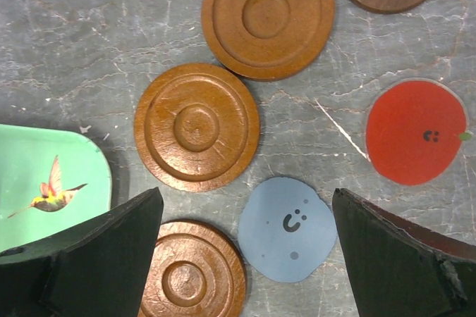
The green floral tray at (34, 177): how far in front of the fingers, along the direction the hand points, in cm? 8.4 cm more.
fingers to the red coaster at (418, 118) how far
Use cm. That's about 17.8 cm.
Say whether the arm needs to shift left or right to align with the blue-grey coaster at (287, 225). Right for the blue-grey coaster at (287, 225).
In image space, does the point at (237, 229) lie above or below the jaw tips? The point at (237, 229) appears below the jaw tips in the frame.
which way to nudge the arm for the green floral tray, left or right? Left, I think.
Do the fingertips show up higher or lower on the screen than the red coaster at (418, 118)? In the 2D image, the fingertips appear lower than the red coaster at (418, 118).
